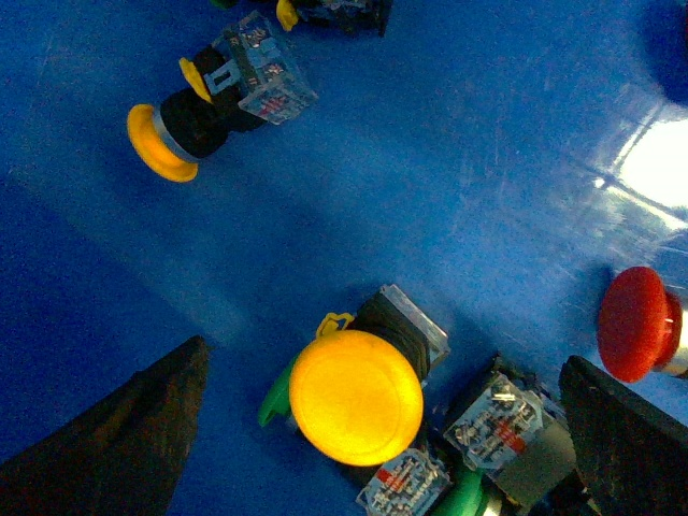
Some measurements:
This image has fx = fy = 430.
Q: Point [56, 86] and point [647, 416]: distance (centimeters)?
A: 28.8
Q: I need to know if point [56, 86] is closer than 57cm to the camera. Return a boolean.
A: True
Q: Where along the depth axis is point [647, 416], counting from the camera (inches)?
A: 3.0
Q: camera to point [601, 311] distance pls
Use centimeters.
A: 15.1
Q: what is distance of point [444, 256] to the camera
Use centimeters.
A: 17.2
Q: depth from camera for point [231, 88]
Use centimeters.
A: 16.0
